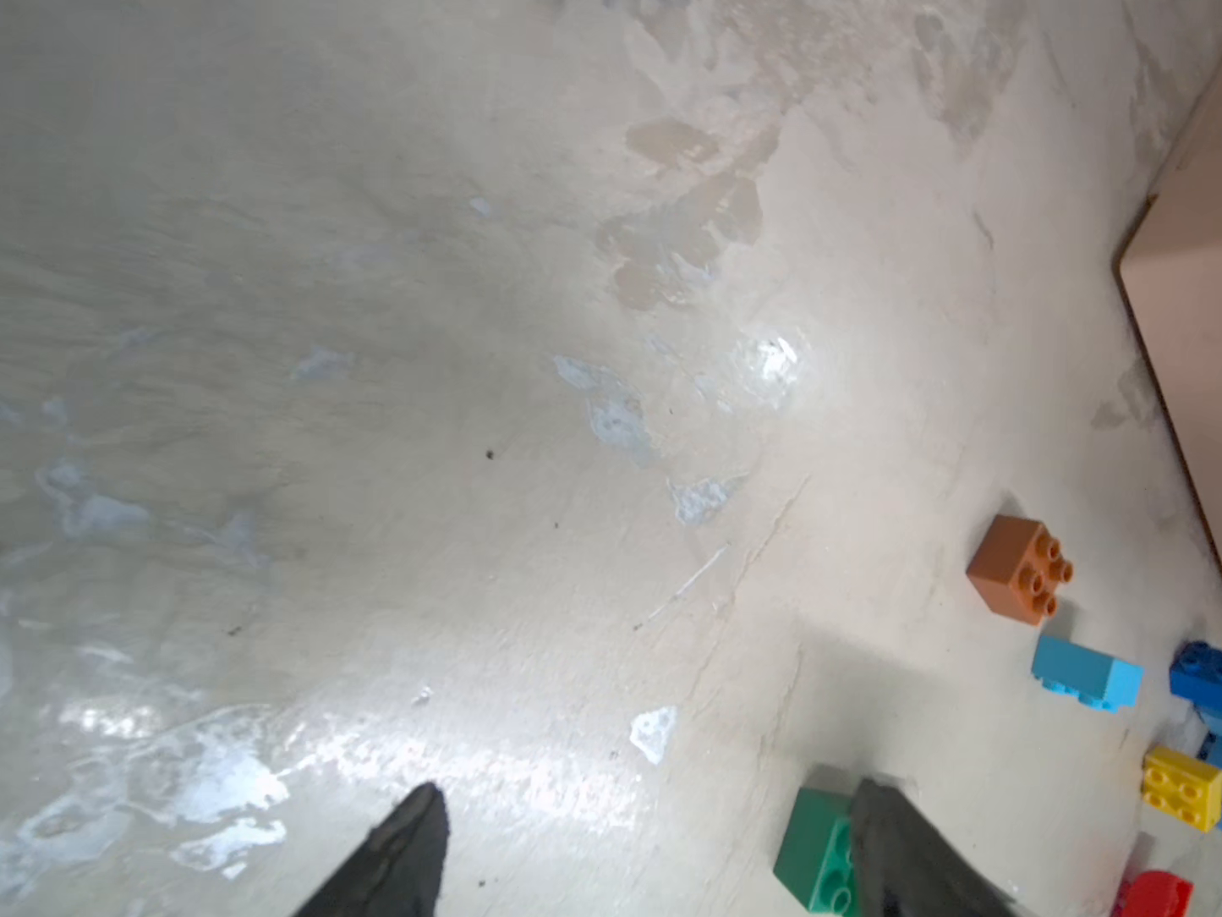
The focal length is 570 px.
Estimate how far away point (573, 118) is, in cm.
14.1
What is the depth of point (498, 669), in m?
0.147
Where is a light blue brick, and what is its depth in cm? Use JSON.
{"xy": [1074, 671], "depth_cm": 26.2}
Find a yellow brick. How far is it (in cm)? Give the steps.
Pixel: (1181, 780)
Edge pixels: (1171, 815), (1193, 758)
Size in the image = sqrt((1193 - 1171)**2 + (815 - 758)**2) = 61 px
Physical size ~ 3.5 cm
Depth = focal length * physical size / size in the image = 570 * 3.5 / 61 = 32.7 cm
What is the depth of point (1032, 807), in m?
0.289
